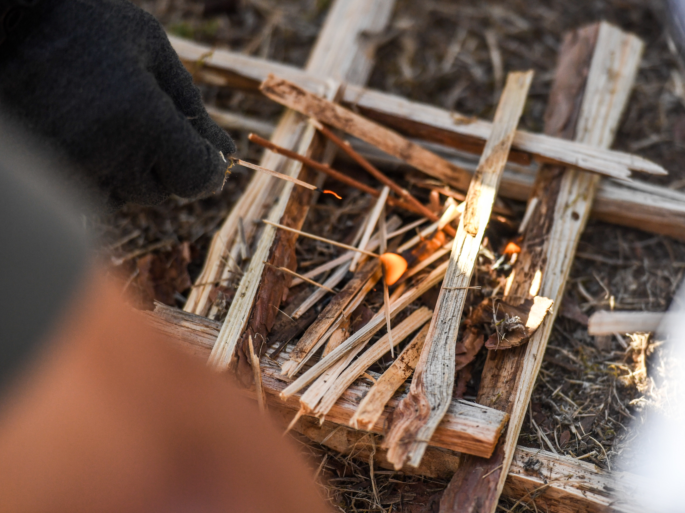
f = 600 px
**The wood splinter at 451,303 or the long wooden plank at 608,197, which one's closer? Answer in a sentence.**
Of the two, the long wooden plank at 608,197 and the wood splinter at 451,303, the one nearest the camera is the wood splinter.

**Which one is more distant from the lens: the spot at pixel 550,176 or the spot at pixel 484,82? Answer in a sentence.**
Of the spot at pixel 550,176 and the spot at pixel 484,82, the more distant from the viewpoint is the spot at pixel 484,82.

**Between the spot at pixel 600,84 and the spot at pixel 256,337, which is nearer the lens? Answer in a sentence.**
Out of the spot at pixel 256,337 and the spot at pixel 600,84, closest to the camera is the spot at pixel 256,337.

